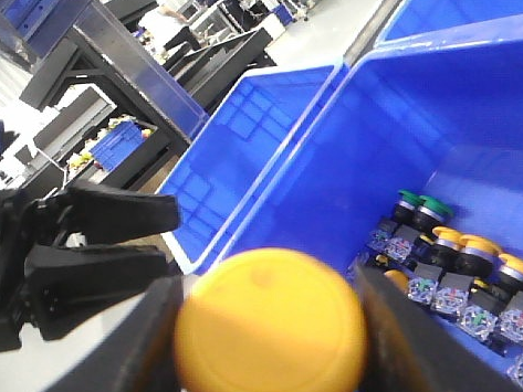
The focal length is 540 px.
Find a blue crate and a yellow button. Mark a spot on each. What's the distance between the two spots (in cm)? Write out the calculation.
Blue crate: at (238, 152), depth ≈ 103.8 cm
Yellow button: at (270, 342), depth ≈ 9.9 cm
Offset across the image ≈ 6.9 cm
Depth offset = 103.8 - 9.9 = 93.9 cm
Distance = √(offset across the image² + depth offset²) = √(6.9² + 93.9²) = 94.2 cm
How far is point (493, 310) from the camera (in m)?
0.440
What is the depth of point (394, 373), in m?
0.088
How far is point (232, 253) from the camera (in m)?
0.578
